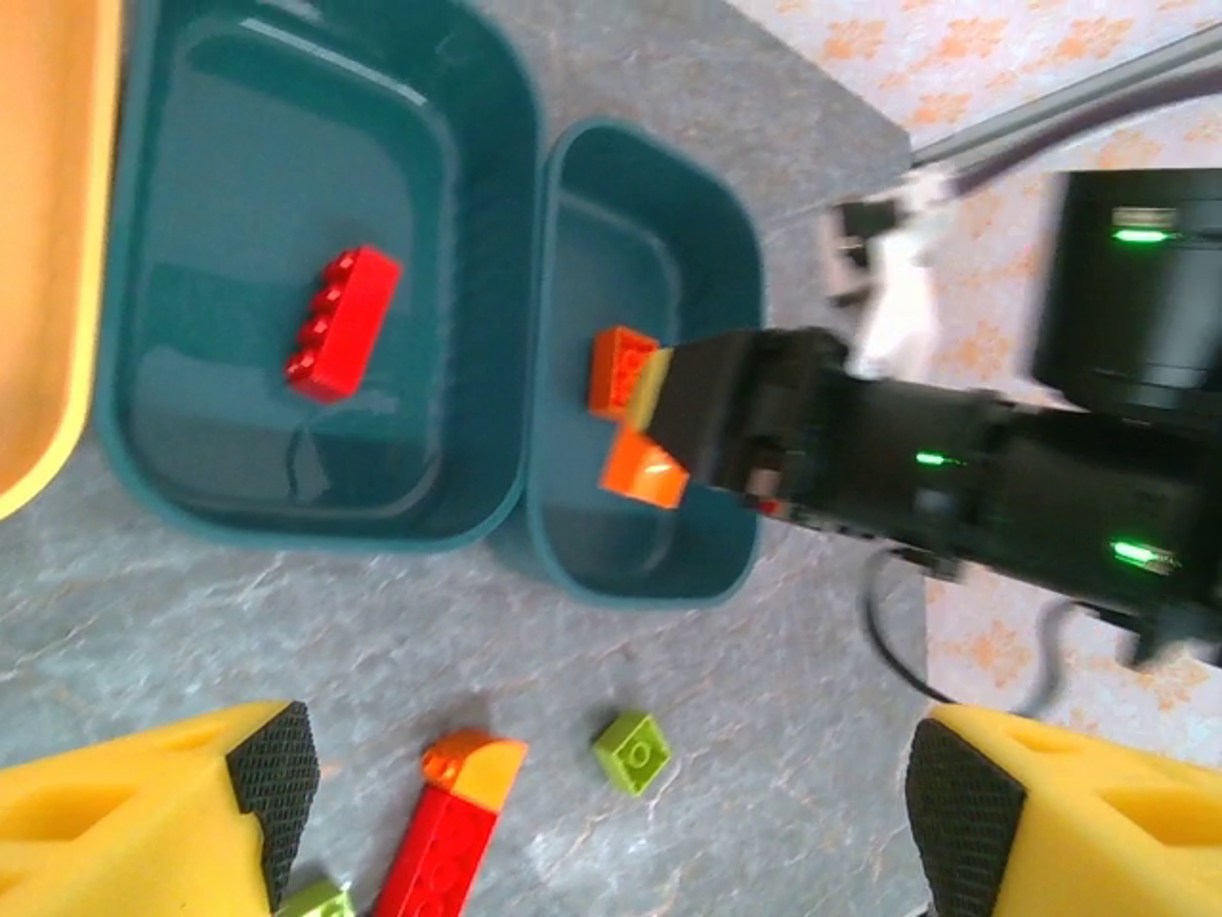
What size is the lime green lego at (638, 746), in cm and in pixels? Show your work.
Physical size ≈ 3.7 cm
Endpoints: (609, 776), (657, 728)
Size in pixels = √((657 - 609)² + (776 - 728)²) = 68 px
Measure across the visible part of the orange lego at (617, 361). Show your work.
Physical size ≈ 5.2 cm
Endpoints: (590, 412), (633, 331)
Size in pixels = √((633 - 590)² + (412 - 331)²) = 92 px
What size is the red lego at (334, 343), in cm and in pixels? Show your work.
Physical size ≈ 6.9 cm
Endpoints: (315, 397), (371, 247)
Size in pixels = √((371 - 315)² + (397 - 247)²) = 160 px
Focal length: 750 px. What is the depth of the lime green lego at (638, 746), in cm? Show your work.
Distance from the camera = focal length · physical size / size in pixels = 750 · 3.7 / 68 = 40.8 cm
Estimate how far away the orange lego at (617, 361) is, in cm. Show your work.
Distance from the camera = focal length · physical size / size in pixels = 750 · 5.2 / 92 = 42.4 cm
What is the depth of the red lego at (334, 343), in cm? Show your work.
Distance from the camera = focal length · physical size / size in pixels = 750 · 6.9 / 160 = 32.3 cm
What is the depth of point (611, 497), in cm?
43.9
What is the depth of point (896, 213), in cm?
26.2
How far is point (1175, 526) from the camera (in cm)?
19.4
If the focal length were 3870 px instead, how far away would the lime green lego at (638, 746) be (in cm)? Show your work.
Distance from the camera = focal length · physical size / size in pixels = 3870 · 3.7 / 68 = 210.6 cm
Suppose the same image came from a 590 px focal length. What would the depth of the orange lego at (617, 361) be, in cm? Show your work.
Distance from the camera = focal length · physical size / size in pixels = 590 · 5.2 / 92 = 33.3 cm
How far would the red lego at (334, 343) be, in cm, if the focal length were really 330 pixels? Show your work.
Distance from the camera = focal length · physical size / size in pixels = 330 · 6.9 / 160 = 14.2 cm
